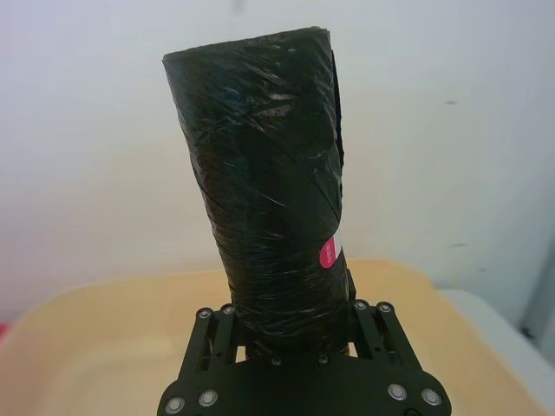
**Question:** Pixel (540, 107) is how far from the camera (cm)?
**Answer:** Estimated at 35.0 cm.

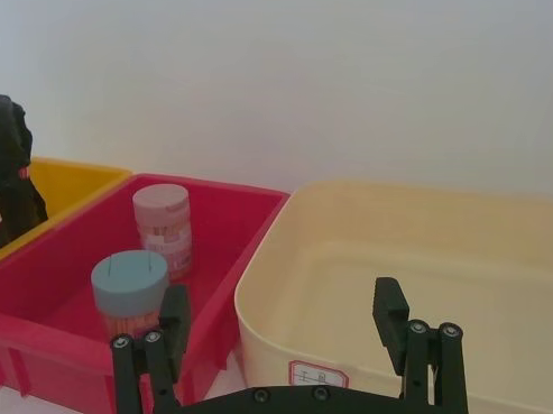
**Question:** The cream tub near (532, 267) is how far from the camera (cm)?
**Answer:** Estimated at 43.4 cm.

